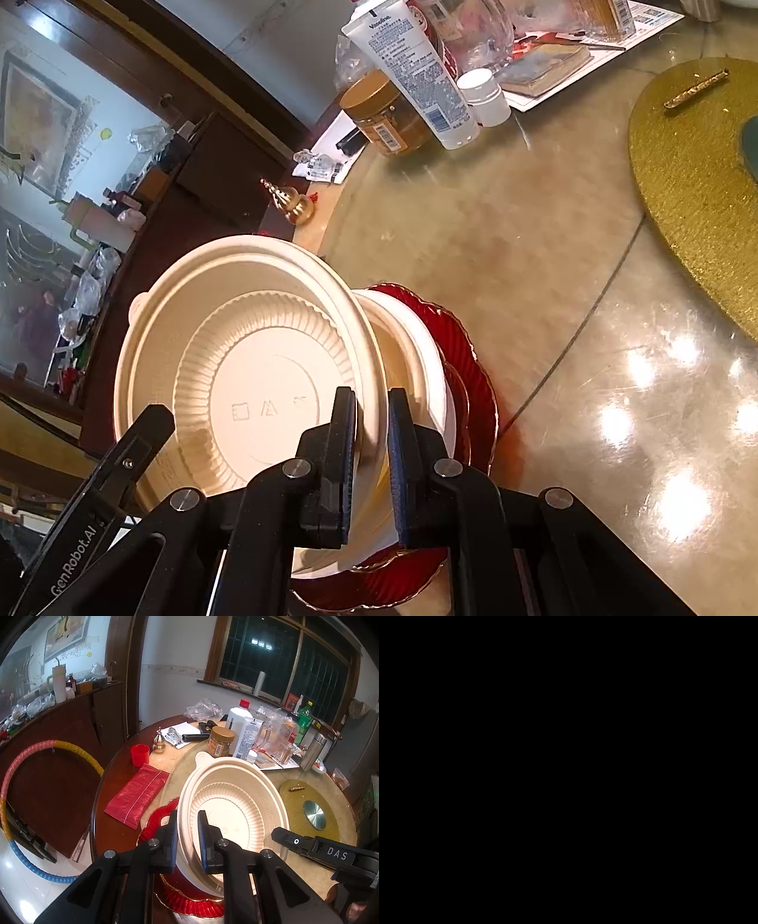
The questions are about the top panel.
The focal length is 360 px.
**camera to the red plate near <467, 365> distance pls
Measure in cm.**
17.2

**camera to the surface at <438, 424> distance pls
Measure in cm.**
13.0

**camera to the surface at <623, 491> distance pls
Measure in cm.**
15.6

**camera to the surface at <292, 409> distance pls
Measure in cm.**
17.2

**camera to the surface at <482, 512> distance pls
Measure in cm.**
6.5

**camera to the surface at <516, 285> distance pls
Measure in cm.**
25.8

